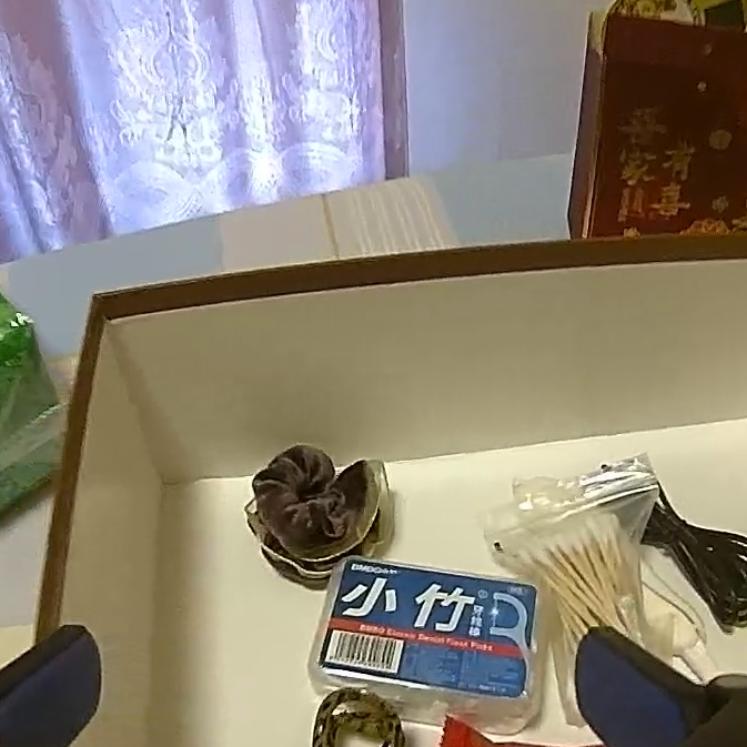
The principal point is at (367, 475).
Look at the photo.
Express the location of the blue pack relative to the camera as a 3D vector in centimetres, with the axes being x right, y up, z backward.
[3.8, -7.6, -29.2]
